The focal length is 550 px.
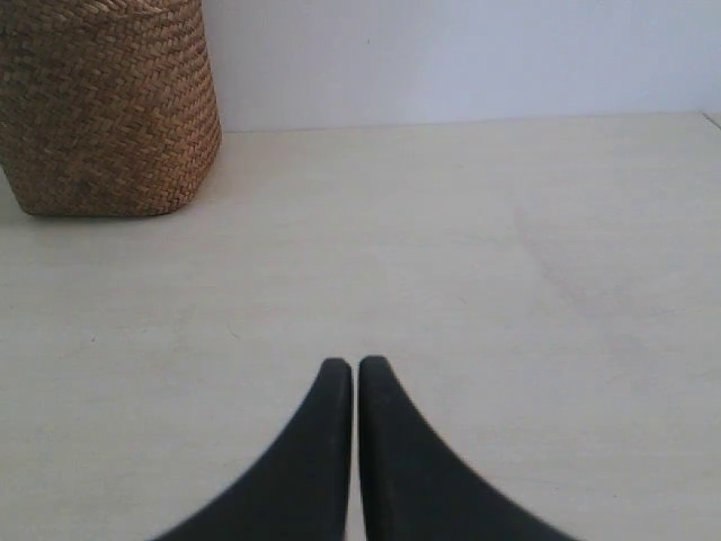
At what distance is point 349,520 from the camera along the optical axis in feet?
0.895

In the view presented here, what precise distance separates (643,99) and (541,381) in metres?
0.474

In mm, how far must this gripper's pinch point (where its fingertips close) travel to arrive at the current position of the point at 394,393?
24

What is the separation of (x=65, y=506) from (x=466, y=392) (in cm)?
22.8

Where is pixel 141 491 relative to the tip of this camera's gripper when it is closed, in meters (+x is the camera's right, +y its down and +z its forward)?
(-0.114, 0.097, 0.175)

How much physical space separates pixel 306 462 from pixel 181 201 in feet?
1.640

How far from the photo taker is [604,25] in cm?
61.6

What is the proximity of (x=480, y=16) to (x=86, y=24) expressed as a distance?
0.401 meters

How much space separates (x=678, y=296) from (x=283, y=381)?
0.287 meters

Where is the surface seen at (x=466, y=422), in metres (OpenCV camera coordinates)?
(0.062, 0.101, 0.321)

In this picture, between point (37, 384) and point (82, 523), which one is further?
point (37, 384)

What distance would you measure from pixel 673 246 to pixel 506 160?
198 mm

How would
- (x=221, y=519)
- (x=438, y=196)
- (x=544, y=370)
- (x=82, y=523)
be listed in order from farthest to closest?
(x=438, y=196), (x=544, y=370), (x=82, y=523), (x=221, y=519)

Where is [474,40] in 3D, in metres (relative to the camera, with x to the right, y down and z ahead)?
(0.131, -0.233, 0.630)

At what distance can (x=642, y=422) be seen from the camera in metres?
0.316

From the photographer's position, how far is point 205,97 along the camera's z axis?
543 mm

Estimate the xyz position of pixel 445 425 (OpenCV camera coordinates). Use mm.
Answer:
(50, 102, 320)

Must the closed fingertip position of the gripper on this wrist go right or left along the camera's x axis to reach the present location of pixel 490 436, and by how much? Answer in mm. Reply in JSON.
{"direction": "right", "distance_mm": 74}

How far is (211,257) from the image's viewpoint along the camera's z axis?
1.559ft

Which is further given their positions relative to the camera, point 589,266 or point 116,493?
point 589,266

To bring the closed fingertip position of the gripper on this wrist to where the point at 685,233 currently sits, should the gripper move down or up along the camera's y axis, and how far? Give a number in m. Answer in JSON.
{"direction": "up", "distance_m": 0.043}

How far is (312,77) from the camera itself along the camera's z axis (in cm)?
66.1

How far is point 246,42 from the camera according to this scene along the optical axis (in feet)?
2.092

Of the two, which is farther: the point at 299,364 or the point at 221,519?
the point at 299,364

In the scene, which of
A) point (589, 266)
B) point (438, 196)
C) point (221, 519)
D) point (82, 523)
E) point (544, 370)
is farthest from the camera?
point (438, 196)

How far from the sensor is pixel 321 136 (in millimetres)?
680

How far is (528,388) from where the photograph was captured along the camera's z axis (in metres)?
0.339
